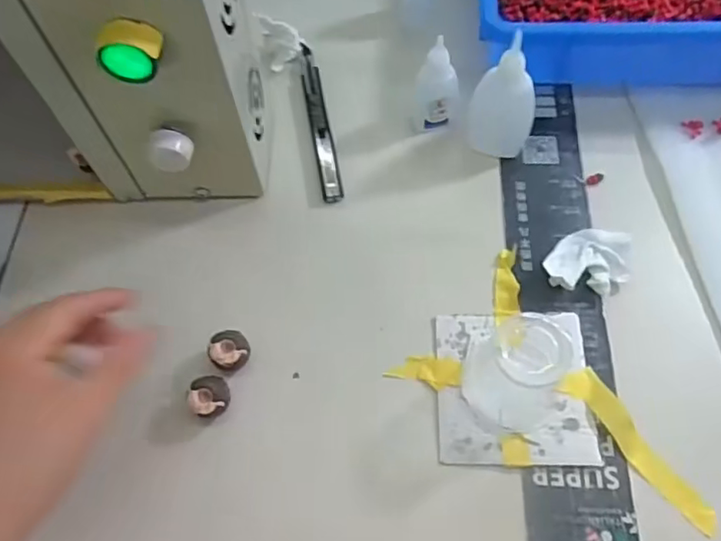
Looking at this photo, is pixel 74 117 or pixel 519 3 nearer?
pixel 74 117

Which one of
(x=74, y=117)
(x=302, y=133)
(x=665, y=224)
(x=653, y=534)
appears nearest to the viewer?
(x=653, y=534)

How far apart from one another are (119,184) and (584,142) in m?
0.335

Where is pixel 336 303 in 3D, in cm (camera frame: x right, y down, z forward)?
(-1.6, 2.2, 39.2)

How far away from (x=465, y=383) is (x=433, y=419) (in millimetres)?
29

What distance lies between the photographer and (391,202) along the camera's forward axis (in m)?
0.430

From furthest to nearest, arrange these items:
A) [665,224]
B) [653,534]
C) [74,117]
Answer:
[665,224]
[74,117]
[653,534]

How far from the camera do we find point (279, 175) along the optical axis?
0.438m

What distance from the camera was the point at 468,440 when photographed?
344 millimetres

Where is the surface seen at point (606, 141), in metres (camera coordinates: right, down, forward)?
(0.181, -0.096, 0.439)

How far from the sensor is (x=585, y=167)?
0.428 m

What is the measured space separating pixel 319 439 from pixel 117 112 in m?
0.227

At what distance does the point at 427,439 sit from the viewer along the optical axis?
34.7cm

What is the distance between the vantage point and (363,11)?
49.2cm

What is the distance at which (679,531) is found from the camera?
1.048 feet

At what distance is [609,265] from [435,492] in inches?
7.05

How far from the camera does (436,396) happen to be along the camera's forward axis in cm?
35.6

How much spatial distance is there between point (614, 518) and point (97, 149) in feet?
1.234

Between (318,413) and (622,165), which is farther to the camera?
(622,165)

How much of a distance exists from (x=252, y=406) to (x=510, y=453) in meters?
0.154

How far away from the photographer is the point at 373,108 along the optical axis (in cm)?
47.0

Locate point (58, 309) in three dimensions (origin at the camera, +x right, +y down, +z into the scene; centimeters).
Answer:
(-15.0, 1.9, 29.6)

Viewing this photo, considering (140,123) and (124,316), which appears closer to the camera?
(124,316)
